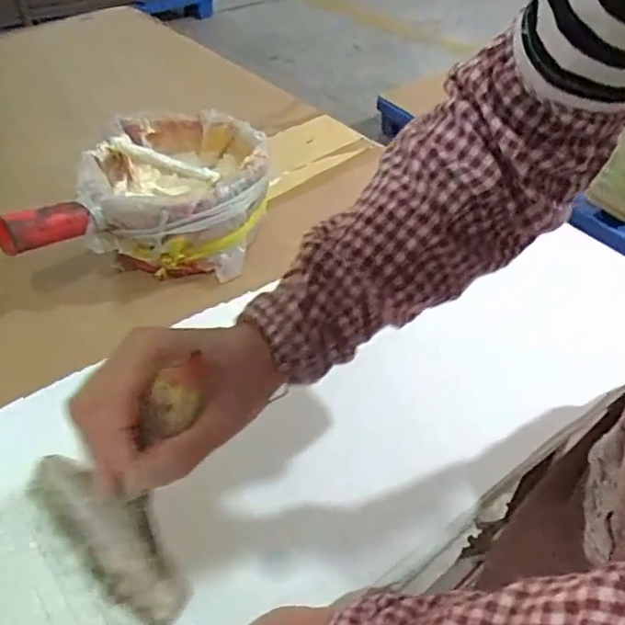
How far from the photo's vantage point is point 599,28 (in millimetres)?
268

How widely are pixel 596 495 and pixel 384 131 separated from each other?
2299 millimetres

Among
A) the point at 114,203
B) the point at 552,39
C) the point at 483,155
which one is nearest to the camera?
the point at 552,39

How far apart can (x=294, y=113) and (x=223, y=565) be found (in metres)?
0.797

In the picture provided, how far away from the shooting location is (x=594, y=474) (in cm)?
47.6

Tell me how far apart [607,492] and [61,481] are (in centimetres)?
40.3

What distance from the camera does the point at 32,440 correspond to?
1.527ft

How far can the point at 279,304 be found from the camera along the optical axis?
33.2cm

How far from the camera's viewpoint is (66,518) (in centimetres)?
35.4

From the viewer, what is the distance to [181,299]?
641mm

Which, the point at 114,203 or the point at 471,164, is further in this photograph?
the point at 114,203

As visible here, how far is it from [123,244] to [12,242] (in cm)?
11.3

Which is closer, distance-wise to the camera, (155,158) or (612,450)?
(612,450)

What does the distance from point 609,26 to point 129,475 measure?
0.311 meters

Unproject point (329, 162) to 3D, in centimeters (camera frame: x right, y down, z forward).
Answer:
(2.5, -22.1, 86.1)

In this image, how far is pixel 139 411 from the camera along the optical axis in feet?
0.952

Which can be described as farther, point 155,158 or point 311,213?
point 311,213

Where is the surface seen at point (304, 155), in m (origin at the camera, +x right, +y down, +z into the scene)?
(-0.011, -0.230, 0.859)

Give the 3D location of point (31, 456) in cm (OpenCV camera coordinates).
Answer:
(-22.0, 11.3, 45.9)

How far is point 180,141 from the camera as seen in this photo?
72.1 cm

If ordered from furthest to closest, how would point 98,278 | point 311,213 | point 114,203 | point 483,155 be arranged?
point 311,213 > point 98,278 > point 114,203 > point 483,155

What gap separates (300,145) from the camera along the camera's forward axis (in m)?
0.875

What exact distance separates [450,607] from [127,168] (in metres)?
0.590
